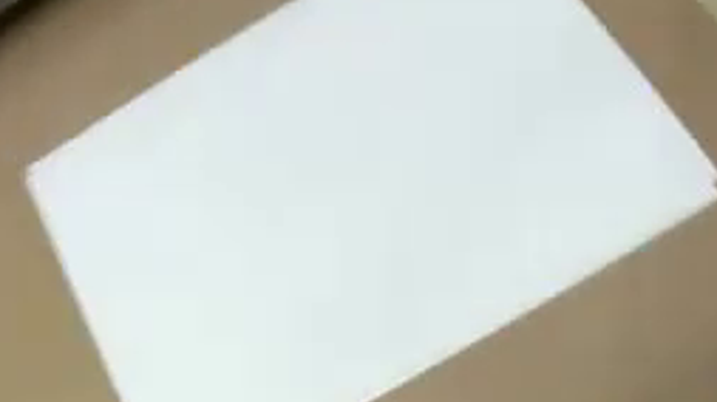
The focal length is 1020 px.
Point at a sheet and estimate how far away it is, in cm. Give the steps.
Position in the image: (369, 179)
Endpoints: (94, 341), (609, 38)
Apparent size = √((609 − 94)² + (341 − 38)²) = 598 px
Actual size ≈ 30.1 cm
Distance = focal length × actual size / apparent size = 1020 × 30.1 / 598 = 51.3 cm
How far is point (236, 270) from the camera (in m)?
0.498
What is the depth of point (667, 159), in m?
0.464
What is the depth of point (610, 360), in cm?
44.4
